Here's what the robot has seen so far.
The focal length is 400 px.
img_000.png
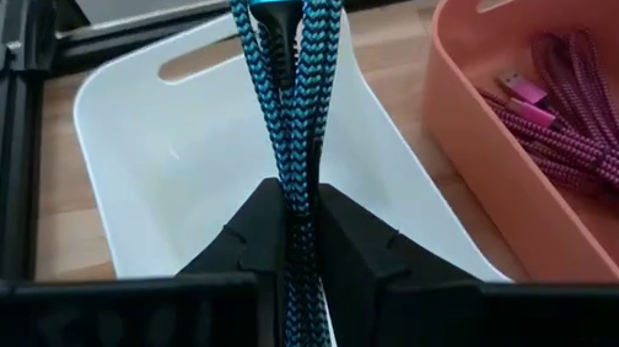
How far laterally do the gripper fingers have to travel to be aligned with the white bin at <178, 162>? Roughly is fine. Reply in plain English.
6cm to the left or so.
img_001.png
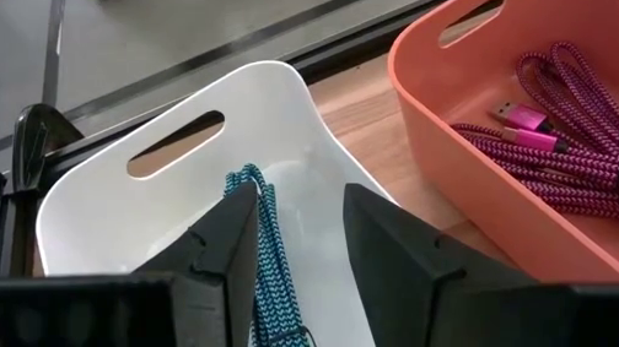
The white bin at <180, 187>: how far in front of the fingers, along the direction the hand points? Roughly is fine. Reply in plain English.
10cm or so.
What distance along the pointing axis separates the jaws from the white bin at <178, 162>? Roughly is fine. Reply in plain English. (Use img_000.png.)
The white bin at <178, 162> is 12cm ahead.
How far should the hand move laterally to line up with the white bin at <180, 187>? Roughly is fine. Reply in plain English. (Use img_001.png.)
6cm to the left, more or less.
